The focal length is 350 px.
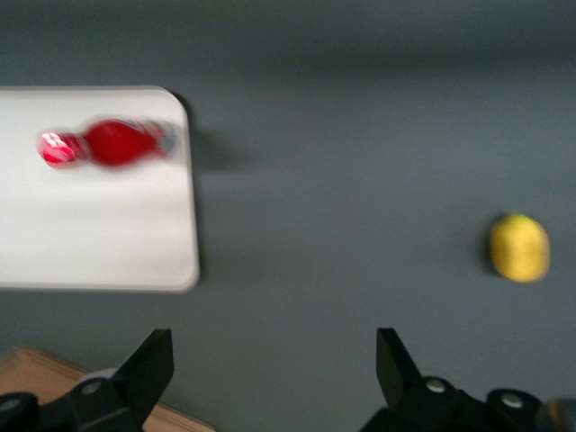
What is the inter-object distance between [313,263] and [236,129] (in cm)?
20.3

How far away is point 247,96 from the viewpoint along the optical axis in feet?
1.379

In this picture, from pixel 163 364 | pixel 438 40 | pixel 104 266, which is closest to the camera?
pixel 163 364

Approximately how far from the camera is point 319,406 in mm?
535

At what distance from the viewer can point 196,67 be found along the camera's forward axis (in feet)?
1.357

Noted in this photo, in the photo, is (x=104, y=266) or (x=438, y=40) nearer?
(x=438, y=40)

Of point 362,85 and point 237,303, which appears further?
point 237,303

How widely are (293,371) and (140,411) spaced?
445mm

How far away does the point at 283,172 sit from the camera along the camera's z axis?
1.453 feet

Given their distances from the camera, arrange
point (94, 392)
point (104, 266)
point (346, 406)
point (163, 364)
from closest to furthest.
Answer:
point (94, 392) < point (163, 364) < point (104, 266) < point (346, 406)

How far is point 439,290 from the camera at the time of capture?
47.9 centimetres

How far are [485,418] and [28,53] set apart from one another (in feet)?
1.805

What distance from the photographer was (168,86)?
420mm

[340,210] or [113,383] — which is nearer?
[113,383]

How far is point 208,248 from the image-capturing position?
0.473 metres

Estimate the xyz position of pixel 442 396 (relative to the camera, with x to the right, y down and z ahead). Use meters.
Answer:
(0.039, 0.047, 0.090)

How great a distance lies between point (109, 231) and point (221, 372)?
26.4 cm

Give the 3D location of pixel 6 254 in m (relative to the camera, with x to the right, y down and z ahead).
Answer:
(-0.400, 0.053, 0.481)

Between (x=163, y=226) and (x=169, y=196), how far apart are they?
0.042m

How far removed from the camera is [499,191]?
441mm

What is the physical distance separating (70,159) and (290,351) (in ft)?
1.257

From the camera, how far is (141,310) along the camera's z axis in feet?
1.645

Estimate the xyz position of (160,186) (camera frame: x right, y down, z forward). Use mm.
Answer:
(-171, -38, 449)
